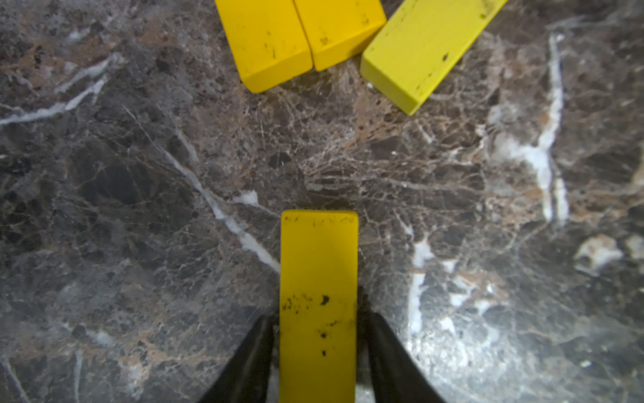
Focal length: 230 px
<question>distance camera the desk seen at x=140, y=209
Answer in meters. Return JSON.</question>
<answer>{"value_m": 0.110}</answer>
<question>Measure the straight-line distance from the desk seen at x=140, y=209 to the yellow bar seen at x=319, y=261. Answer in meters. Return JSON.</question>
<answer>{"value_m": 0.092}</answer>
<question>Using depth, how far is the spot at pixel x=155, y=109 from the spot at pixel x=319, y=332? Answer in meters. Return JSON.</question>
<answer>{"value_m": 0.120}</answer>
